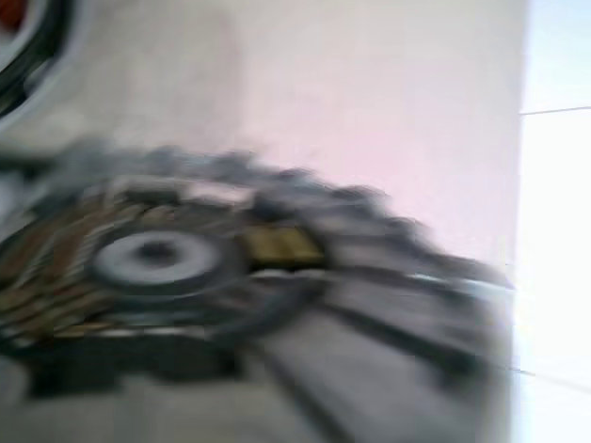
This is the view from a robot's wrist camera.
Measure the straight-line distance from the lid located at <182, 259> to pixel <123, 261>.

1.1 cm

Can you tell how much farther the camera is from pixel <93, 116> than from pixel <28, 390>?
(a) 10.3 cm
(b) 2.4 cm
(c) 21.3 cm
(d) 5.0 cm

d

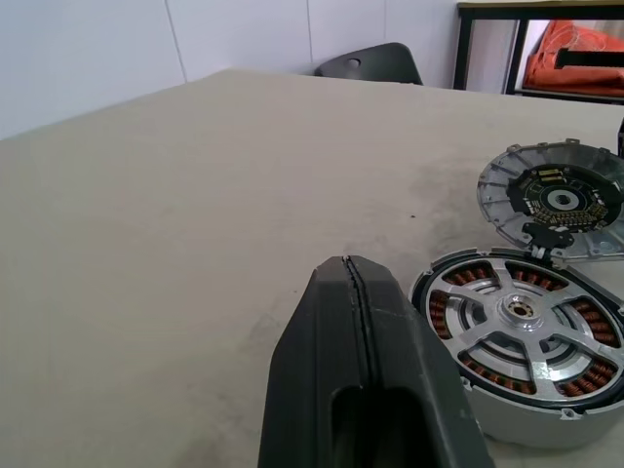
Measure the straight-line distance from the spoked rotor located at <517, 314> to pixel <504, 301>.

0.7 cm

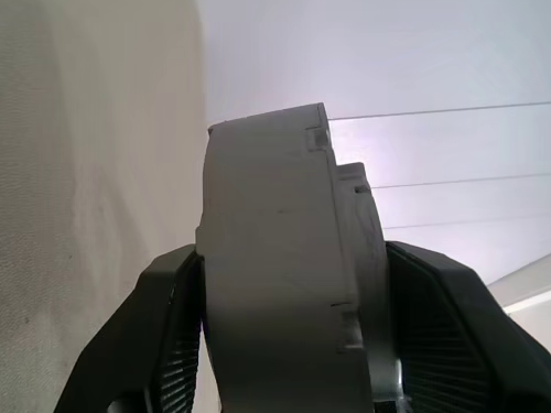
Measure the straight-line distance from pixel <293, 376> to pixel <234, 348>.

1.2 cm

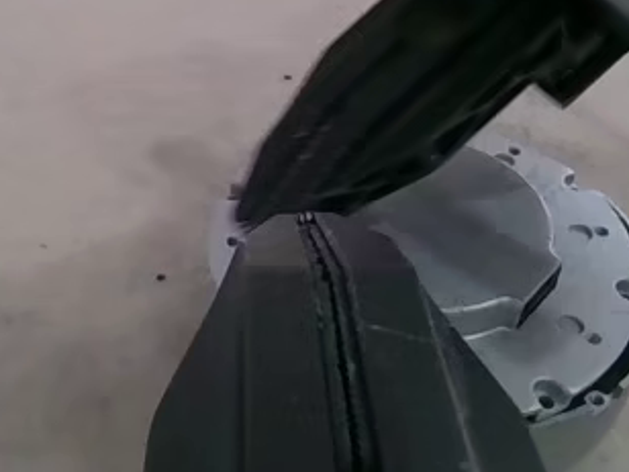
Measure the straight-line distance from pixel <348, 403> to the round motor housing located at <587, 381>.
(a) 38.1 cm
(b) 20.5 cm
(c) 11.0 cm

c

